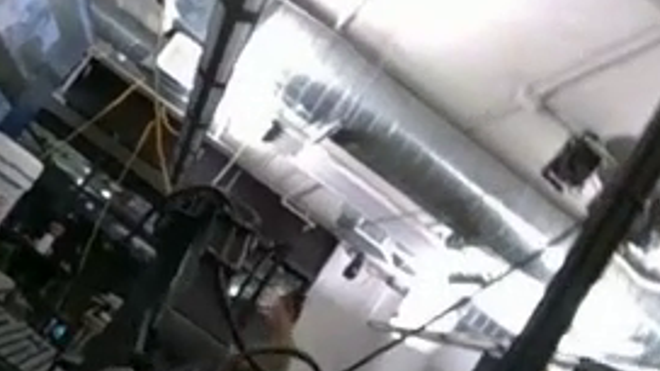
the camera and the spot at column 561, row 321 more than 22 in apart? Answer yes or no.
yes

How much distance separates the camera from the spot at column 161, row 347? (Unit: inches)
21.9 in

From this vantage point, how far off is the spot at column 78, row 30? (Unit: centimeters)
156.9 cm

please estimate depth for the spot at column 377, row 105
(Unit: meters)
4.260 m

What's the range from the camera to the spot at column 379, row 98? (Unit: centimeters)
426.9 cm

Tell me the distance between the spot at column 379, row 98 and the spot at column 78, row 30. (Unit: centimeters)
280.9 cm

